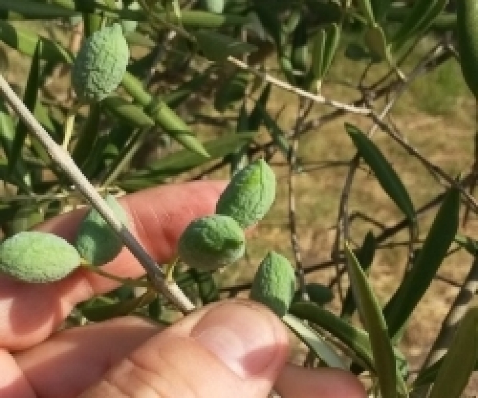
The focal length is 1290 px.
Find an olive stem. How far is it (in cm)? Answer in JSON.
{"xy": [114, 277], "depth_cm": 27.6}
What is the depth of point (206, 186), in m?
0.382
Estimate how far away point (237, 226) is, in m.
0.253
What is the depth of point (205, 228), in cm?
25.3
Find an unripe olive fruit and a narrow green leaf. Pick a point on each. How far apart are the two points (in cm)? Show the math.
Unripe olive fruit: at (100, 64), depth: about 26.9 cm
Narrow green leaf: at (425, 262), depth: about 30.0 cm
Difference in the image plane: about 8.4 cm
Depth difference = 30.0 - 26.9 = 3.1 cm
Straight-line distance = sqrt(difference in the image plane^2 + depth difference^2) = sqrt(8.4^2 + 3.1^2) = 9.0 cm
